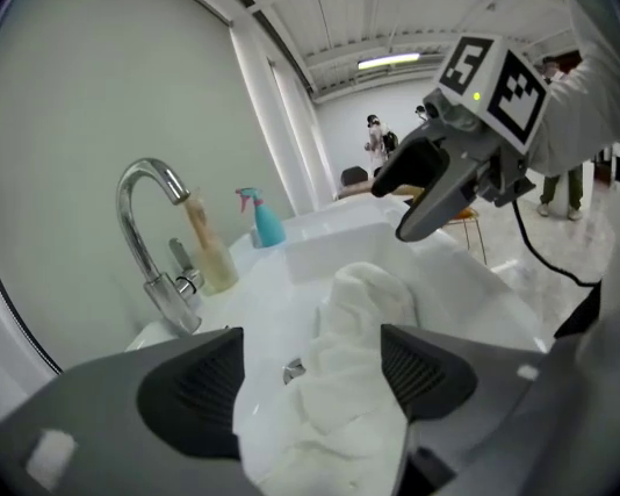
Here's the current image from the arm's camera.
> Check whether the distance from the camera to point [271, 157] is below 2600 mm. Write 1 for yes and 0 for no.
1
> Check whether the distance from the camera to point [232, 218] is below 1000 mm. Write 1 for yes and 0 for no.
1
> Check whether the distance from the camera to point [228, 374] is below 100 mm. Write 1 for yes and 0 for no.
1
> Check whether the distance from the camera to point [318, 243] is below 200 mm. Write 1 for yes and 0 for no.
0
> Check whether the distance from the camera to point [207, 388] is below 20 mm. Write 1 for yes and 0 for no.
0
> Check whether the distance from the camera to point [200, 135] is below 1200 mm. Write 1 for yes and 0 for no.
1
